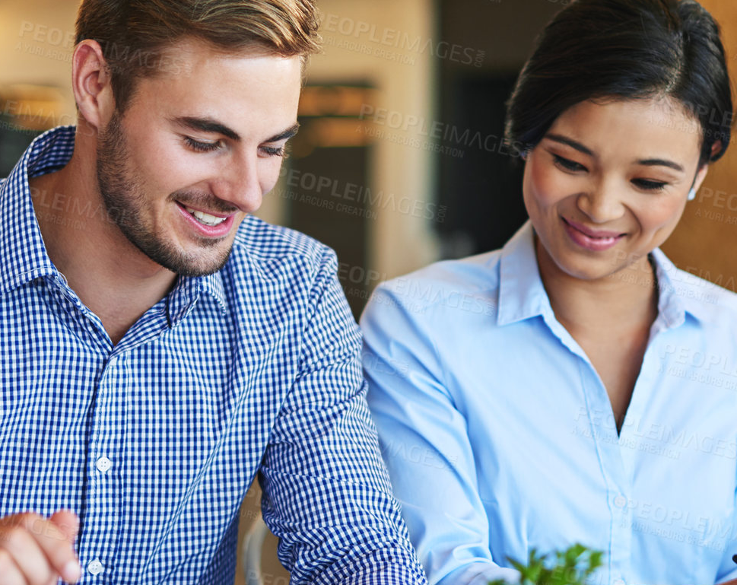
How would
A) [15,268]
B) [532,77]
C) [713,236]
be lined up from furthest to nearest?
[713,236]
[532,77]
[15,268]

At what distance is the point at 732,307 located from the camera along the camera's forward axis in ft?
6.15

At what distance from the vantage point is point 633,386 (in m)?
1.79

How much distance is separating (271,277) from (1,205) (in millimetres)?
399

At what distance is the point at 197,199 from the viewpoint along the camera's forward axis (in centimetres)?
144

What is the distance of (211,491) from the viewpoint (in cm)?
154

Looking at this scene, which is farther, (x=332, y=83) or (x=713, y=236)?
(x=332, y=83)

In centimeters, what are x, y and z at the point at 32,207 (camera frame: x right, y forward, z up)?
(-47, 152, 12)

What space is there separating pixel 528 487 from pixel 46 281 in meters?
0.77

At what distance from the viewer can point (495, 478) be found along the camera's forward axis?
1.71m

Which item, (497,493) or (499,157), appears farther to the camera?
(499,157)

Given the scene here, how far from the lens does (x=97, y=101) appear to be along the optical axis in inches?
60.0

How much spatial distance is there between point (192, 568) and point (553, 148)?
817mm

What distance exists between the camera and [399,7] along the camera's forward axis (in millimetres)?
8228

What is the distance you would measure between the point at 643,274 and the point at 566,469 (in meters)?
0.39

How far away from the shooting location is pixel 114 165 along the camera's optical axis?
1.48 metres

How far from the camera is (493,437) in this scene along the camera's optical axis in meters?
1.71

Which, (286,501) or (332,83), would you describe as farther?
(332,83)

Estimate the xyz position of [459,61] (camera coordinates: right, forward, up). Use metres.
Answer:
(0.66, 8.05, 1.67)

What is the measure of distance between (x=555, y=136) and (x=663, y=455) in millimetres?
515

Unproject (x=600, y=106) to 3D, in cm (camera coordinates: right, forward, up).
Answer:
(34, 167, 28)

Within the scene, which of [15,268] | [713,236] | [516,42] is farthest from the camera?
[516,42]

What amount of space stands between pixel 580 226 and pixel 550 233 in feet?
0.19
